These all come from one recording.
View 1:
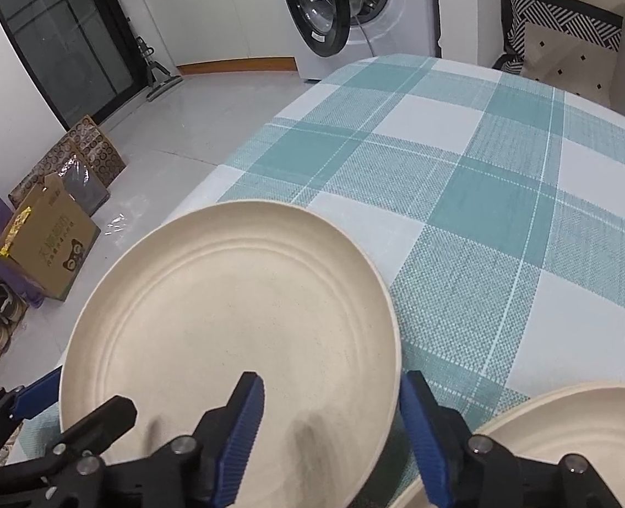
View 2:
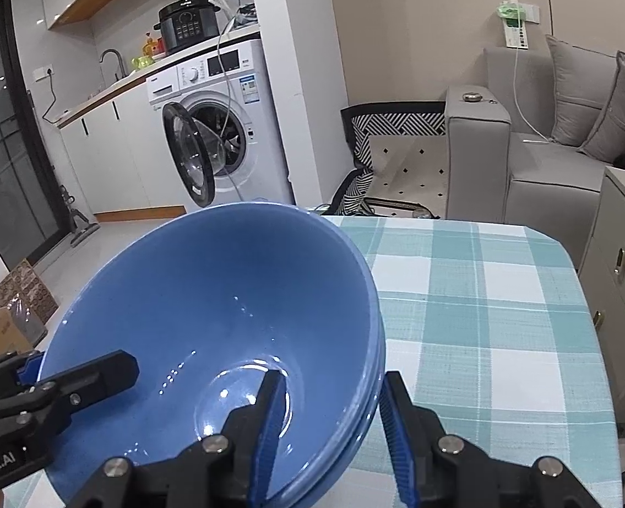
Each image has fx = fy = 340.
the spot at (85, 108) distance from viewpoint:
1658 millimetres.
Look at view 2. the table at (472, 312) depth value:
350 millimetres.
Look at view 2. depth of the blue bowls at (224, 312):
201 millimetres.
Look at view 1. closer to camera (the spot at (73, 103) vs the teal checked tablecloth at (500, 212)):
The teal checked tablecloth at (500, 212).
